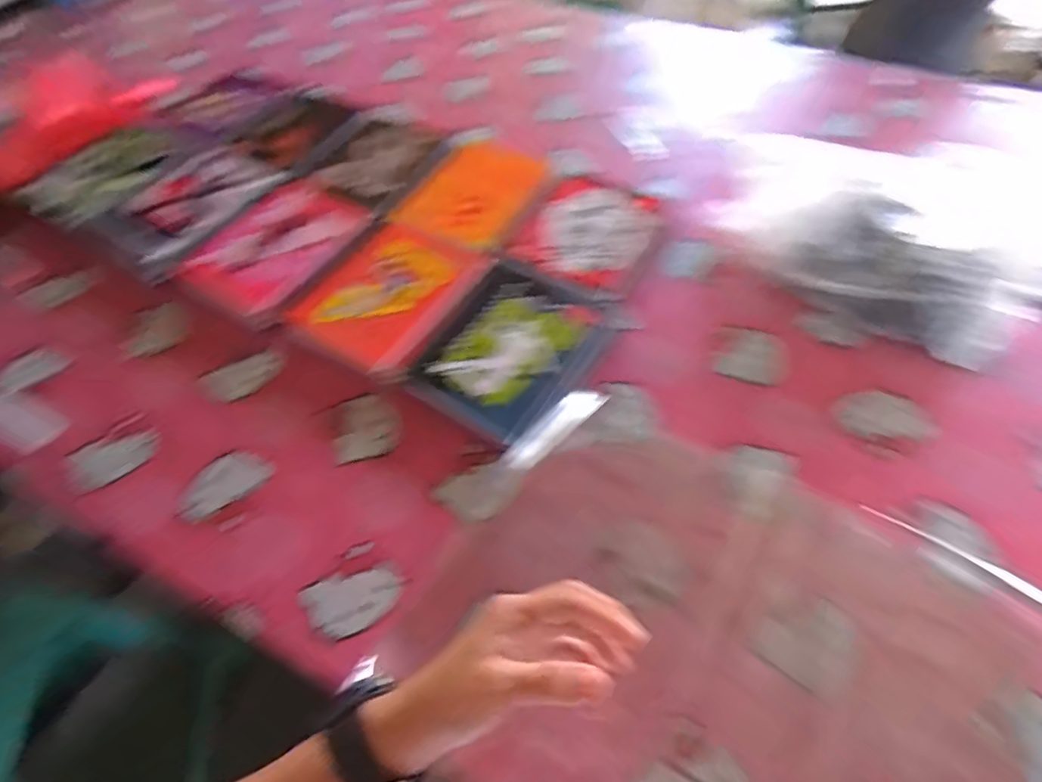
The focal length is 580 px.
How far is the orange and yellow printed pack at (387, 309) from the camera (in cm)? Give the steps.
Edge pixels: (284, 321), (491, 262)
Physical size ≈ 26.1 cm
Size in pixels = sqrt((491 - 284)^2 + (321 - 262)^2) = 215 px
Depth = focal length * physical size / size in pixels = 580 * 26.1 / 215 = 70.4 cm
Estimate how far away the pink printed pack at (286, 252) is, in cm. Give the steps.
Edge pixels: (175, 279), (373, 214)
Physical size ≈ 27.8 cm
Size in pixels = sqrt((373 - 175)^2 + (279 - 214)^2) = 208 px
Depth = focal length * physical size / size in pixels = 580 * 27.8 / 208 = 77.5 cm
